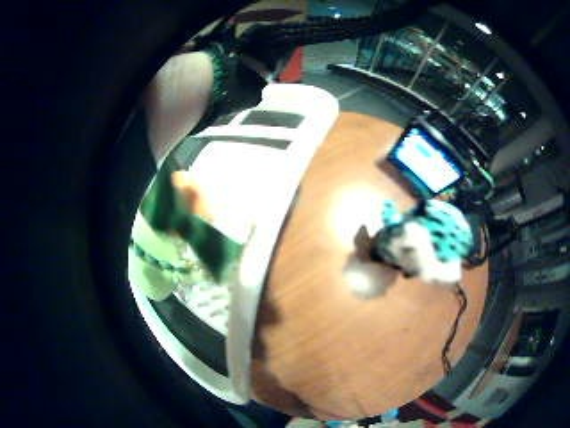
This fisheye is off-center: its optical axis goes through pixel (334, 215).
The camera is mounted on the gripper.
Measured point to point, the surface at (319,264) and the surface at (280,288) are seven centimetres apart.
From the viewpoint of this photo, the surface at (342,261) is twenty-one centimetres away.
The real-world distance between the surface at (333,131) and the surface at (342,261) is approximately twenty-nine centimetres.
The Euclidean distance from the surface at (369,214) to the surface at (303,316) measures nineteen centimetres.
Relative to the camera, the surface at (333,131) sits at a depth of thirty-one centimetres.
